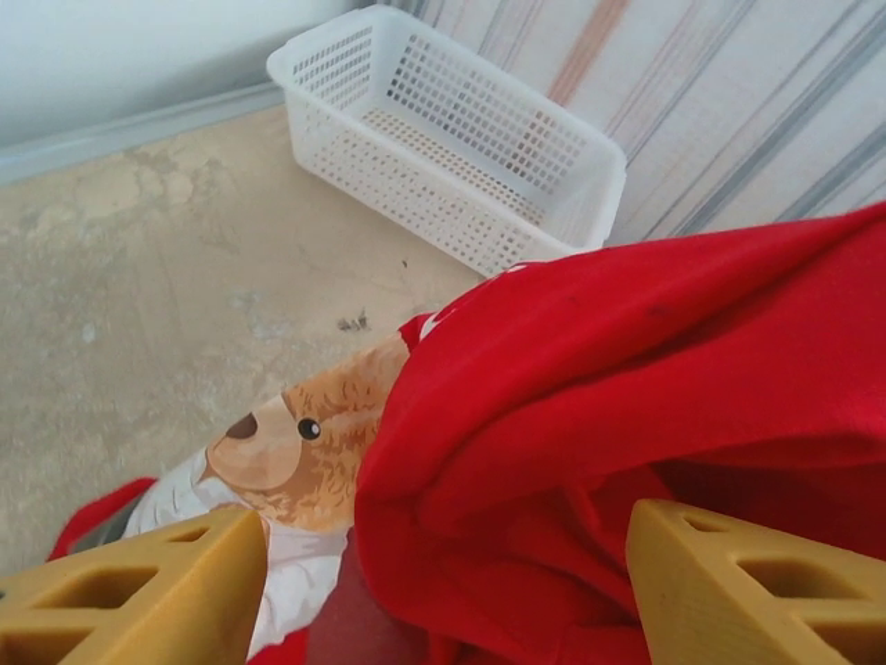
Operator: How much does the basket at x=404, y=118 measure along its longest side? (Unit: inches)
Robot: Along its longest axis, the basket at x=404, y=118 measures 13.8 inches.
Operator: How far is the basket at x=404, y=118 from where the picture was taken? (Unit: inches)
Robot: Along the camera's viewing axis, the basket at x=404, y=118 is 27.1 inches out.
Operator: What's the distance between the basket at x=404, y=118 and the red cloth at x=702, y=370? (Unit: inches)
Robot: Taking depth into account, the basket at x=404, y=118 and the red cloth at x=702, y=370 are 26.3 inches apart.
